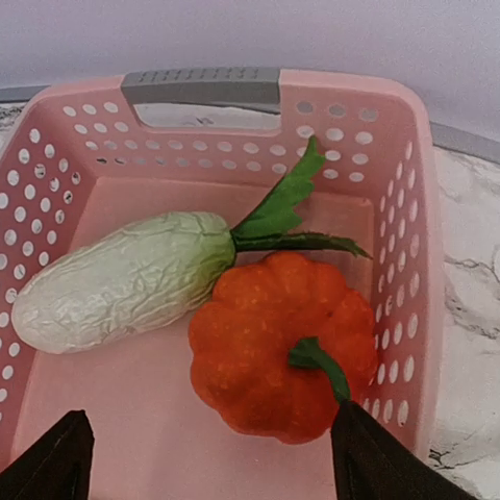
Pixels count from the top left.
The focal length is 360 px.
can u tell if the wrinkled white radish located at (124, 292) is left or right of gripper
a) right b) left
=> b
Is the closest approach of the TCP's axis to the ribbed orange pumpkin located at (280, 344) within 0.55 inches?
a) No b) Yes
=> a
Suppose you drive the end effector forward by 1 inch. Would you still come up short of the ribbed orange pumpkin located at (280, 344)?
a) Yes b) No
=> a
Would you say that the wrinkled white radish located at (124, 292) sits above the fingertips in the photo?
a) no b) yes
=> b
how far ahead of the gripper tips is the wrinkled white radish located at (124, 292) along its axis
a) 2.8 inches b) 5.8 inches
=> a
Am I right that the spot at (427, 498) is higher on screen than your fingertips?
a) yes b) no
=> b
